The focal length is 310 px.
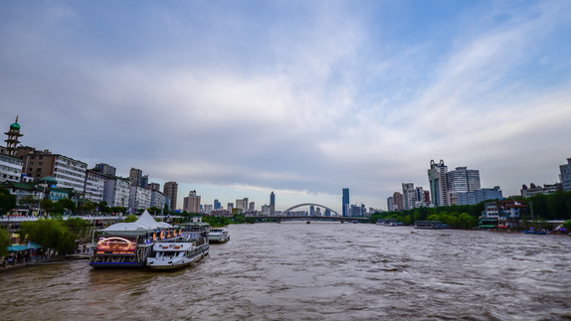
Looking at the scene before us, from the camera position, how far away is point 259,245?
66356 mm

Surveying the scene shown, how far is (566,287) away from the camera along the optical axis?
2602 centimetres

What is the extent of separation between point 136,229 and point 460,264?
4082 centimetres

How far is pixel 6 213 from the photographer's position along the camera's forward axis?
53.4 metres

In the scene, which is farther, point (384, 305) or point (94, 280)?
point (94, 280)

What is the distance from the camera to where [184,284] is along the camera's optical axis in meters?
29.4

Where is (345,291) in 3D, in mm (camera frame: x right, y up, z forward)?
(5073, -11009, 26040)

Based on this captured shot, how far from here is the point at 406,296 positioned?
80.1 feet

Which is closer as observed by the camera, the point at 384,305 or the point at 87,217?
the point at 384,305

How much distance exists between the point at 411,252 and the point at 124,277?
43.2 m

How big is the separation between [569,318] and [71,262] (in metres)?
47.8

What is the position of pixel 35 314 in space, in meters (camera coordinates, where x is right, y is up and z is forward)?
(-15.64, -9.68, 20.16)

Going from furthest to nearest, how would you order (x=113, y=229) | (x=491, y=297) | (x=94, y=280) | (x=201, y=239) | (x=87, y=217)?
(x=87, y=217), (x=201, y=239), (x=113, y=229), (x=94, y=280), (x=491, y=297)

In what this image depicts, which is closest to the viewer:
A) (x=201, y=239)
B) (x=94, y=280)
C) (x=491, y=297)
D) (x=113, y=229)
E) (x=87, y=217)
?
(x=491, y=297)

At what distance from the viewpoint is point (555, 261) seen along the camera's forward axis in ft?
128

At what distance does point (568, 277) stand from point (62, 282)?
47941 millimetres

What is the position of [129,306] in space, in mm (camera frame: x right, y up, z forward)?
(-10883, -10282, 22351)

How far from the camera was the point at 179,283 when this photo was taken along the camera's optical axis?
29839 mm

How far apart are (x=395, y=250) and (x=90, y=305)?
1895 inches

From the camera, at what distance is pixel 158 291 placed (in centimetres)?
2672

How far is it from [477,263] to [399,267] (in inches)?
426

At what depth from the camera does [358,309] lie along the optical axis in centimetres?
2106

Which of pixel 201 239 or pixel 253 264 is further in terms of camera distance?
pixel 201 239
